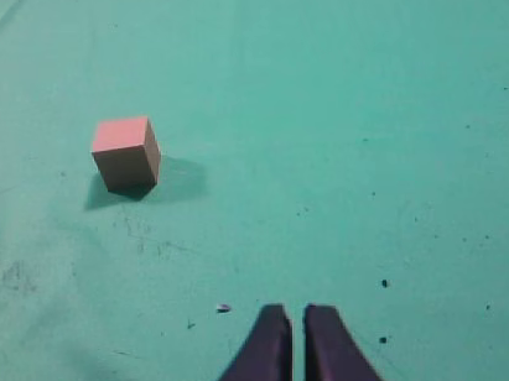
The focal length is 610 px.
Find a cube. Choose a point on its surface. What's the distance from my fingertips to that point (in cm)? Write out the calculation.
Where the fingertips would meet: pixel (292, 305), depth ~ 12.1 cm
Cube: pixel (126, 154), depth ~ 34.9 cm
Ahead = object depth - fingertip depth = 34.9 - 12.1 = 22.8 cm
Right of the fingertips ~ -9.7 cm
Down from the fingertips ~ -3.9 cm
Total distance = sqrt(ahead**2 + right**2 + down**2) = sqrt(22.8**2 + (-9.7)**2 + (-3.9)**2) = 25.1 cm
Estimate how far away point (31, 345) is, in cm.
28.2
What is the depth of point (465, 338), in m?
0.26
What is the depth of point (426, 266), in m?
0.29
